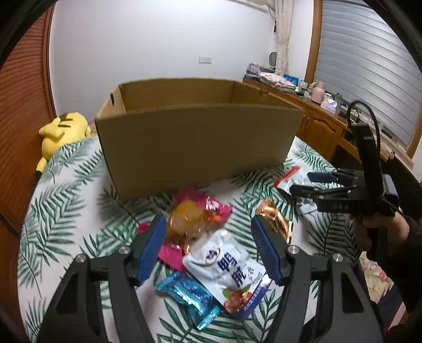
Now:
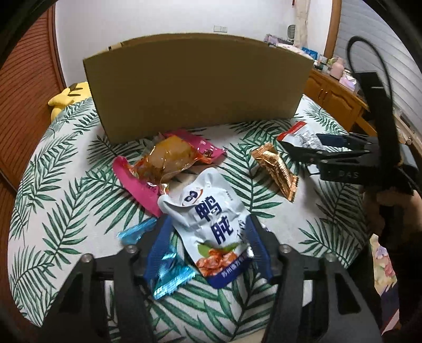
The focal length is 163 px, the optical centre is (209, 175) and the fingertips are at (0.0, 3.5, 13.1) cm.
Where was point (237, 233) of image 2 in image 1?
[248, 276]
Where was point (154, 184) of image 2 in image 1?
[176, 245]
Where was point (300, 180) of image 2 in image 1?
[295, 224]
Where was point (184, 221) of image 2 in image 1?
[209, 275]
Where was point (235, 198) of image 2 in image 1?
[242, 251]
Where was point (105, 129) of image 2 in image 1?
[118, 189]
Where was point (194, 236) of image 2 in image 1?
[218, 284]
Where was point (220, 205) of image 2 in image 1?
[234, 258]
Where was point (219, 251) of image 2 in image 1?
[238, 292]
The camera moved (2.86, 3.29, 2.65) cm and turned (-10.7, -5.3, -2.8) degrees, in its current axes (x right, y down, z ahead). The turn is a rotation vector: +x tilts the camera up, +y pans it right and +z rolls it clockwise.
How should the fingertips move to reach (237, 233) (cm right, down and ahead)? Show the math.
Same point in image 1: (248, 276)
Lens distortion: too large to triangulate
Depth: about 12.1 cm
Right of the camera: about 2.2 cm
Down from the camera: about 4.5 cm
Offset = (right, down, depth) - fingertips = (2.2, 4.5, 12.1) - (0.0, 3.5, 13.1) = (2.2, 1.0, -1.0) cm
Is that point where the fingertips would close? maybe
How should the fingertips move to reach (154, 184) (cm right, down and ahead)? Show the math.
Same point in image 1: (176, 245)
Lens distortion: small
Without the rotation = (176, 245) rotated by (10.7, 5.3, 2.8) degrees = (191, 209)
Disparity in x = 191 - 154 = 37 px
Pixels from centre = 191 - 209 = -18 px
Depth = (focal length * move right - pixels from centre * move ahead) / disparity = (163 * 2.86 - (-18) * 2.65) / 37 = (466.18 - (-47.7)) / 37 = 513.88 / 37 = 13.9 cm
Right of the camera: about -5.0 cm
Down from the camera: about 0.8 cm
Offset = (right, down, depth) - fingertips = (-5.0, 0.8, 13.9) - (0.0, 3.5, 13.1) = (-5.0, -2.7, 0.8) cm
Is that point where the fingertips would close? no
